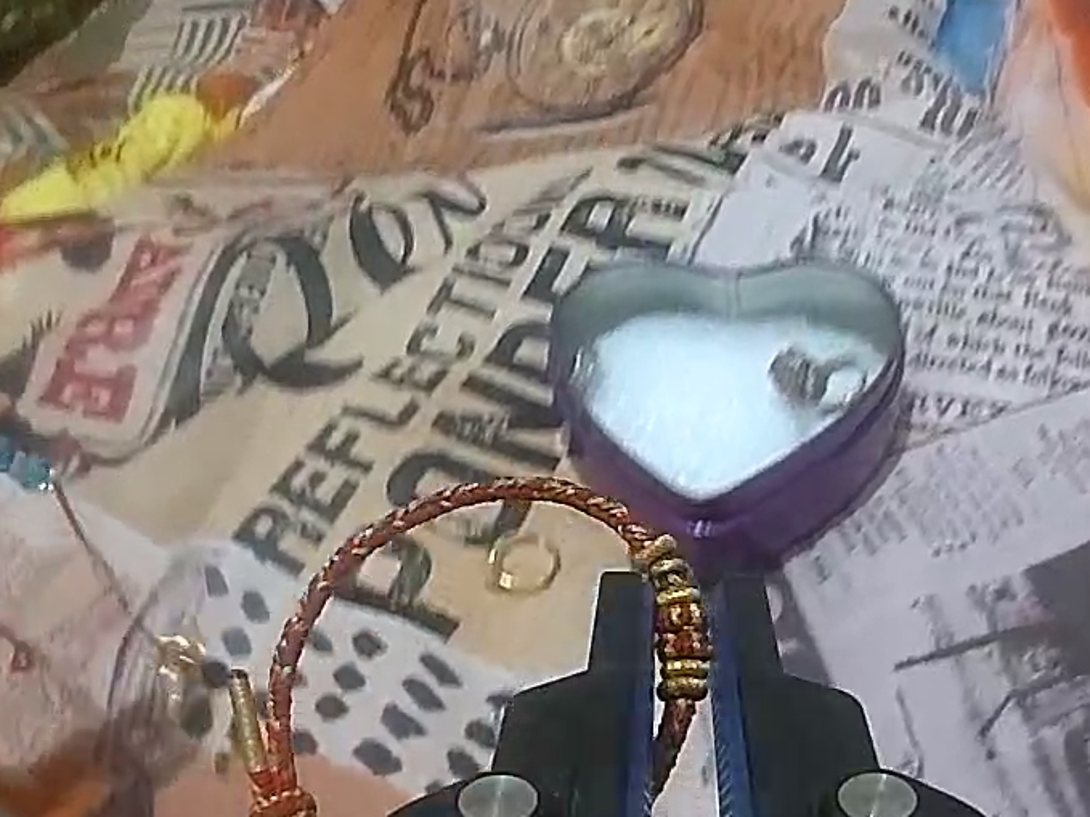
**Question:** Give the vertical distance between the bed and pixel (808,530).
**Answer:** Around 0.0 in

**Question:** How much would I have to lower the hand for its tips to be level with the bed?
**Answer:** Around 3.6 in

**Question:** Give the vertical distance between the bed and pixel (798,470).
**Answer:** Around 0.8 in

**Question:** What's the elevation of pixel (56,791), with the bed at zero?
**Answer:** Around 0.6 in

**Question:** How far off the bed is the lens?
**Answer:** Around 7.9 in

